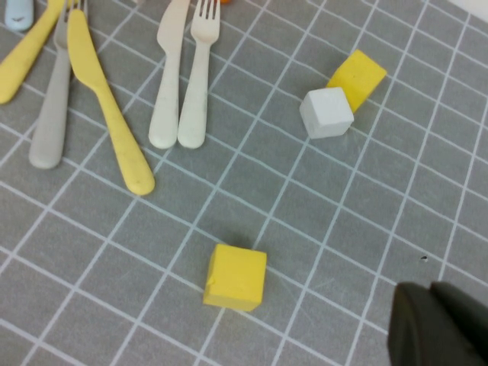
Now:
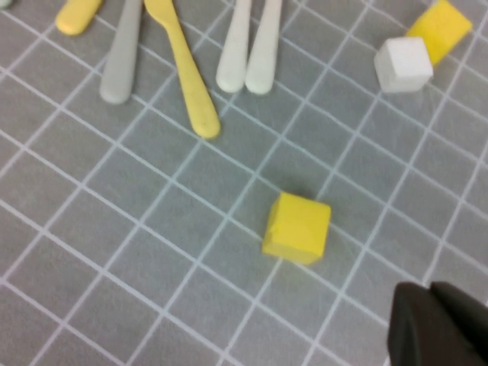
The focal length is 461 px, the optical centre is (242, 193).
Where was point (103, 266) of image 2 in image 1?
[38, 337]
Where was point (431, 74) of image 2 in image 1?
[352, 120]
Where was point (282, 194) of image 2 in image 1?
[218, 244]
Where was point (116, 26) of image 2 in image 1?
[44, 92]
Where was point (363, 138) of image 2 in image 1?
[295, 182]
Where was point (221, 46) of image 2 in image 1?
[152, 104]
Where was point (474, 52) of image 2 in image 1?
[391, 95]
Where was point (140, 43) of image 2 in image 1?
[70, 107]
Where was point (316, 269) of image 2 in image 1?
[258, 315]
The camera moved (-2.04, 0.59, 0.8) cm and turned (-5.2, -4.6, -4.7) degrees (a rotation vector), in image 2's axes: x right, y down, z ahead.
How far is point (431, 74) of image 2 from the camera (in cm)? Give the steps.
In image 1: (352, 120)
Lens distortion: small
Corrected for the turn = (352, 120) rotated by (5.2, 4.6, 4.7) degrees = (402, 85)
Shift in x = 402 - 431 = -29 px
Pixels from centre = 402 - 242 = 160 px
Depth = (focal length × move right - pixels from centre × move ahead) / shift = (461 × (-2.04) - 160 × 0.8) / (-29) = (-940.44 - 128) / (-29) = -1068.44 / (-29) = 36.8 cm
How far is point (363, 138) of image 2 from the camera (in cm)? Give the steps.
In image 1: (295, 182)
Lens distortion: small
Corrected for the turn = (295, 182) rotated by (5.2, 4.6, 4.7) degrees = (336, 146)
Shift in x = 336 - 363 = -27 px
Pixels from centre = 336 - 242 = 94 px
Depth = (focal length × move right - pixels from centre × move ahead) / shift = (461 × (-2.04) - 94 × 0.8) / (-27) = (-940.44 - 75.2) / (-27) = -1015.64 / (-27) = 37.6 cm
